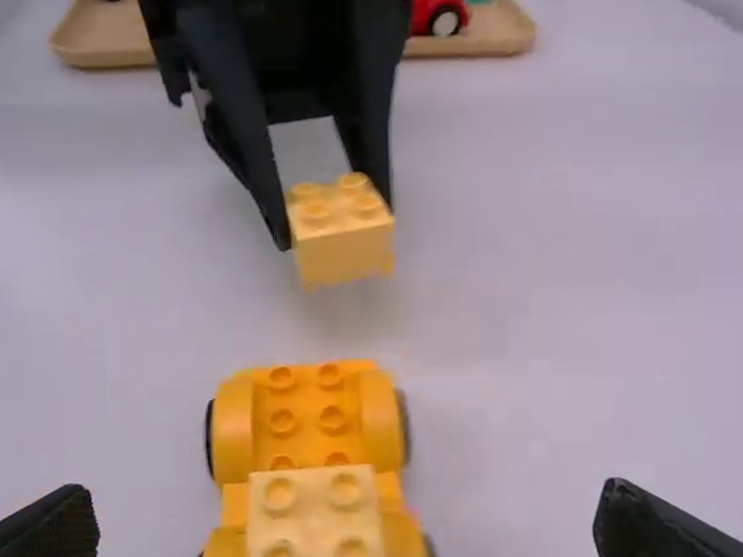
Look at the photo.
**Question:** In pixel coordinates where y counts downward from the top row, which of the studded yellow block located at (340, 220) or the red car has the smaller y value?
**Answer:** The red car

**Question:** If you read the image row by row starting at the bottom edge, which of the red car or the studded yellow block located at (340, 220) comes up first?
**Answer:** The studded yellow block

